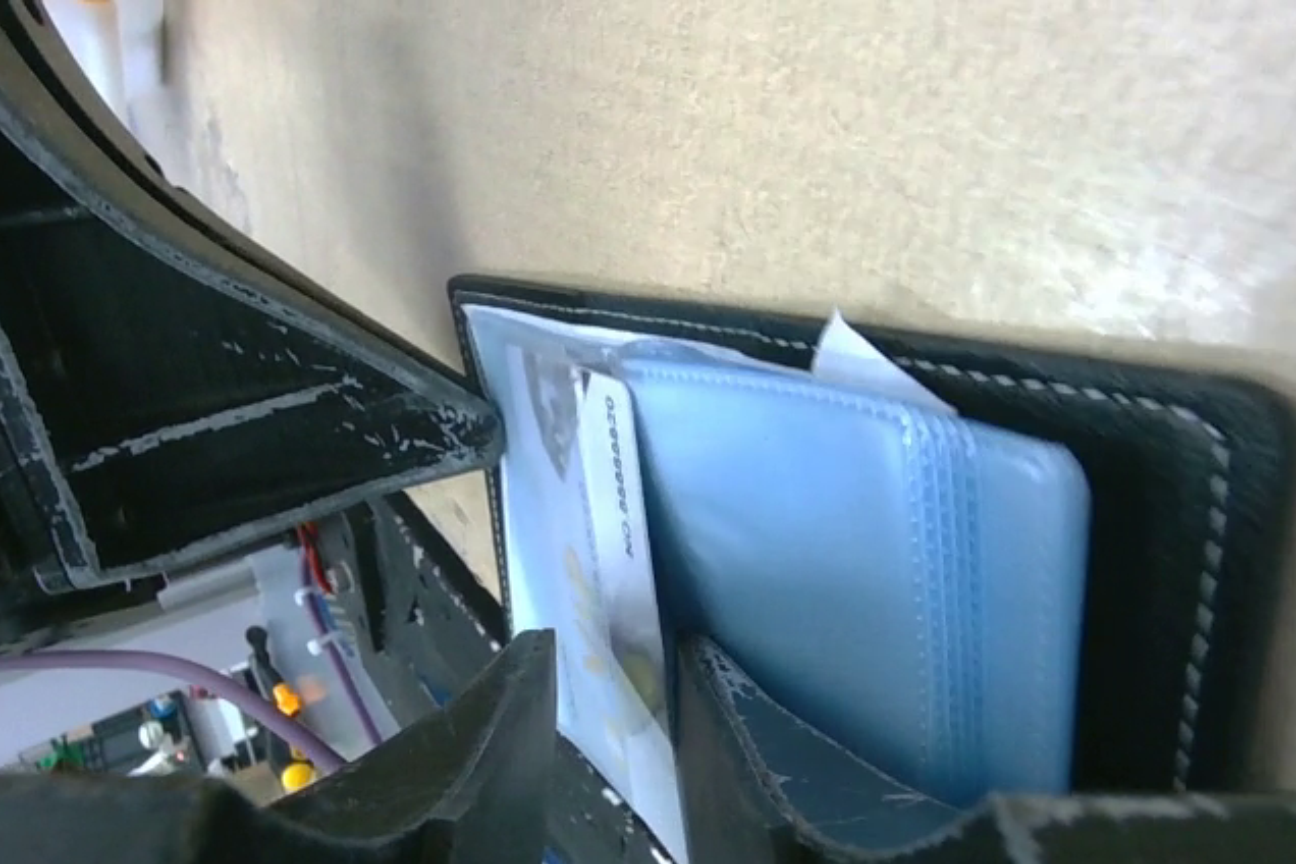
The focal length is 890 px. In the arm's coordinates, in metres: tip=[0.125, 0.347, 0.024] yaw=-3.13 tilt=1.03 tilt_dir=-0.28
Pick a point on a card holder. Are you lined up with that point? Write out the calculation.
Card holder: pixel (1180, 439)
Going straight down, the gripper lands at: (637, 647)
Offset right in the image ≈ 0.067 m
Offset up in the image ≈ 0.068 m
Image right, in the arm's axes = (cos(yaw), sin(yaw)) = (cos(-3.13), sin(-3.13)) = (-1.000, -0.012)
Image up, in the arm's axes = (-sin(yaw), cos(yaw)) = (0.012, -1.000)
Move = offset right * image right + offset up * image up = 0.067 * (-1.000, -0.012) + 0.068 * (0.012, -1.000) = (-0.066, -0.069) m
Target = tip + move = (0.125, 0.347) + (-0.066, -0.069) = (0.059, 0.278) m
Distance to move = sqrt((-0.066)^2 + (-0.069)^2) = 0.095 m
Lined up (within 0.02 m)? 0.095 >= 0.02, so no
